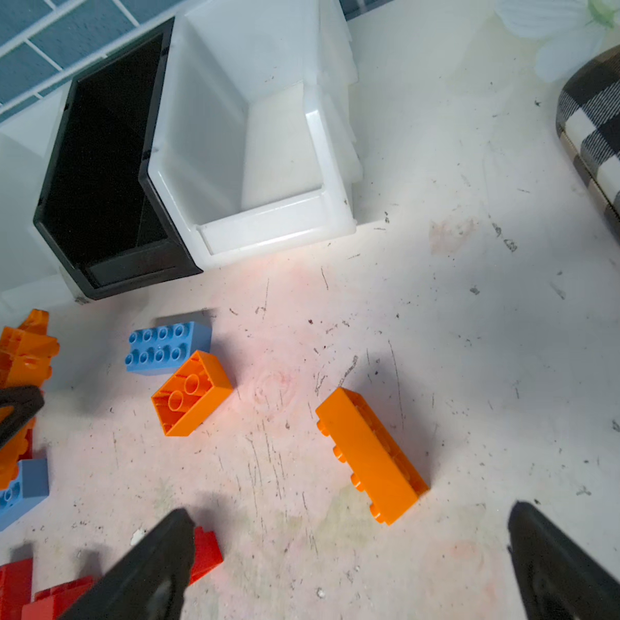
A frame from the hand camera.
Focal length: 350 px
Q1. With the blue brick at x=163, y=347 as the destination, does the orange brick at x=366, y=448 travel closer to the camera or farther from the camera?
A. closer B. farther
A1. B

Q2. To get to the blue brick at x=163, y=347, what vertical direction in the photo does the orange brick at x=366, y=448 need to move in?
A. up B. down
A2. A

Q3. Look at the white bin at x=252, y=166. Is the orange brick at x=366, y=448 farther from the camera than that, or closer?
A. farther B. closer
A3. B

Q4. In the image, is the orange brick at x=366, y=448 up or down from the white bin at x=252, y=166?
A. down B. up
A4. A

